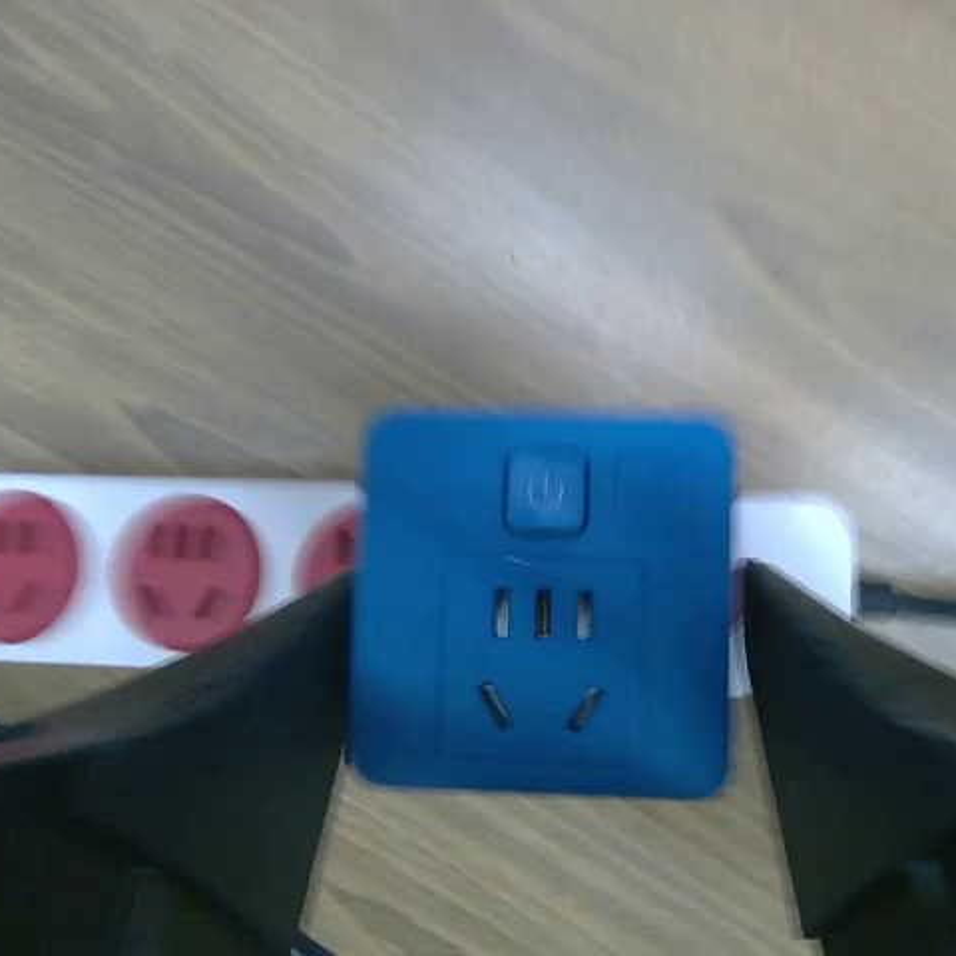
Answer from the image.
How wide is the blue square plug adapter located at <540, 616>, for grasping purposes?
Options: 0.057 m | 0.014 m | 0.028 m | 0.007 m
0.057 m
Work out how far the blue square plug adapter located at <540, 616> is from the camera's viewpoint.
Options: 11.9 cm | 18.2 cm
11.9 cm
